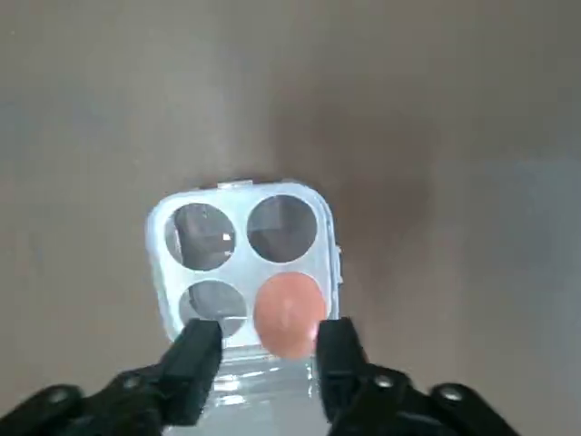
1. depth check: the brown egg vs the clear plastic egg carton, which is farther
clear plastic egg carton
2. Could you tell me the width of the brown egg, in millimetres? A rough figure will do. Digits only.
39
